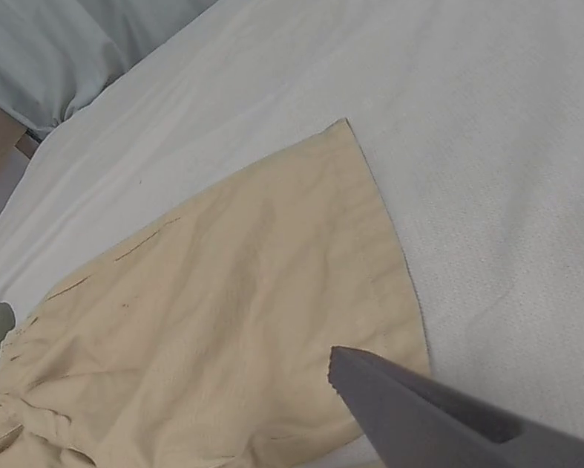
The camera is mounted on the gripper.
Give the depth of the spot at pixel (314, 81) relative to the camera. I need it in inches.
15.7
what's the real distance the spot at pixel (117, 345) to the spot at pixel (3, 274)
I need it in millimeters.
493
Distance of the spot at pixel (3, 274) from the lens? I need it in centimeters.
59.5
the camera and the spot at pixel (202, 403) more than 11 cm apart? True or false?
True.
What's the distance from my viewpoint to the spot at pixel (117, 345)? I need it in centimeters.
29.6
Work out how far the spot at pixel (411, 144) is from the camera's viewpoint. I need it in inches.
10.9
